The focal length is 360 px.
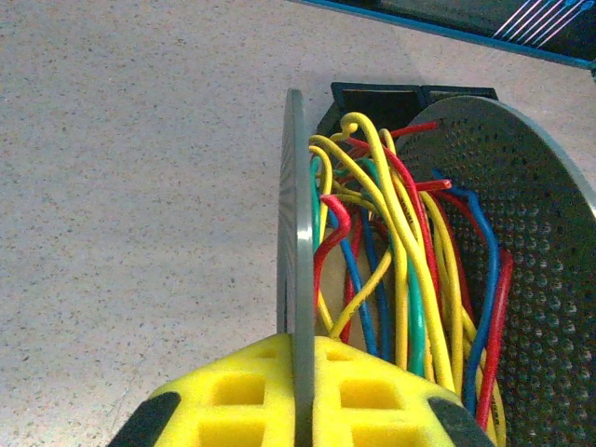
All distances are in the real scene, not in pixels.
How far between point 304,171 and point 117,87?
409 mm

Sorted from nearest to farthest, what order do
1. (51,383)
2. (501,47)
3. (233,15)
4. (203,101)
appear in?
(51,383) → (203,101) → (233,15) → (501,47)

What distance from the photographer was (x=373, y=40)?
551mm

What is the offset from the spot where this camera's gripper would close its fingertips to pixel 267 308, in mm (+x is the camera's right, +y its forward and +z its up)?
(-33, 286, -55)

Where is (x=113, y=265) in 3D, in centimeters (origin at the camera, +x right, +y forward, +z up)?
(-17.7, 34.6, -4.1)

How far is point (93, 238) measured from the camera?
34.8 cm

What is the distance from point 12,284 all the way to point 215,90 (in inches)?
11.44

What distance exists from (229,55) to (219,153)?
0.14m

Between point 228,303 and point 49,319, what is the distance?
6.21 inches

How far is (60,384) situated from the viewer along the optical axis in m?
0.31

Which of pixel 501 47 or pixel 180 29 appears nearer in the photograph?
pixel 180 29

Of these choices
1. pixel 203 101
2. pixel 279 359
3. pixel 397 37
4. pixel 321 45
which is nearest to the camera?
pixel 279 359

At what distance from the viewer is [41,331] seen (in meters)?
0.31

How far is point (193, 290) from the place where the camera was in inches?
14.25

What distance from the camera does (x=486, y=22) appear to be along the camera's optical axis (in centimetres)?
62.8

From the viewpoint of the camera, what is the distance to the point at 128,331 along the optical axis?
1.094ft

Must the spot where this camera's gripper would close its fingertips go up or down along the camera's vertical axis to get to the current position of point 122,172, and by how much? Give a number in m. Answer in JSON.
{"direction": "up", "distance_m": 0.087}

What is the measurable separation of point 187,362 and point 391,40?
1.755ft

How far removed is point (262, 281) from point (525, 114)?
1.777 ft

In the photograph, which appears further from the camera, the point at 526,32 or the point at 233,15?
the point at 526,32

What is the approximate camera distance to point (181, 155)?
0.40 meters

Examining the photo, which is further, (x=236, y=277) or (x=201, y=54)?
(x=201, y=54)

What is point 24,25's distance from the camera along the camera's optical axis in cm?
39.1

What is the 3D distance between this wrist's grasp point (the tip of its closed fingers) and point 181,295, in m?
0.29

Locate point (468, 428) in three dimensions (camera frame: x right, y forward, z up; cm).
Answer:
(2.6, 5.5, -3.2)

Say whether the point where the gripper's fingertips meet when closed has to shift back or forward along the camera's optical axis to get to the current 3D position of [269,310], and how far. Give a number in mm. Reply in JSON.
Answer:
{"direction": "forward", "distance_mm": 286}

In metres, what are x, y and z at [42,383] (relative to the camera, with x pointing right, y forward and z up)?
(-0.215, 0.302, -0.135)
